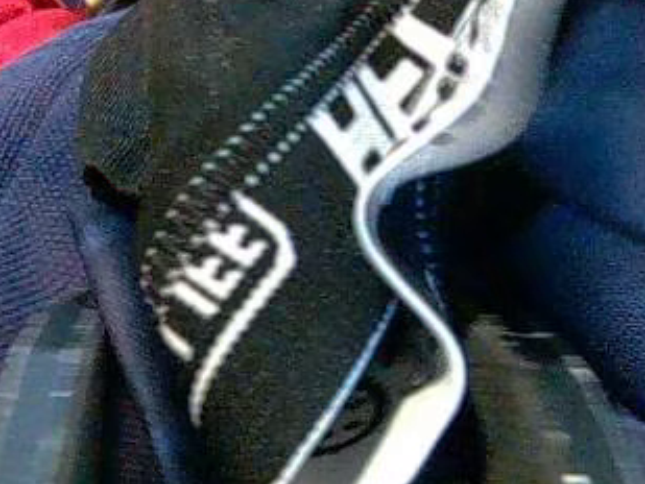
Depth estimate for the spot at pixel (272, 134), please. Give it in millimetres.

About 92 mm.

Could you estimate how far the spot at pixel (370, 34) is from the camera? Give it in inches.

About 3.7 in.

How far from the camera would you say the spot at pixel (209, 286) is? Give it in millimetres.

I'd say 87 mm.

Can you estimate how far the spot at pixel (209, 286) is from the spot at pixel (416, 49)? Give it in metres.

Around 0.032 m.

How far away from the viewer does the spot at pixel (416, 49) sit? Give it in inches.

3.5 in, roughly.

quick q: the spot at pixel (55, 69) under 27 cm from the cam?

Yes

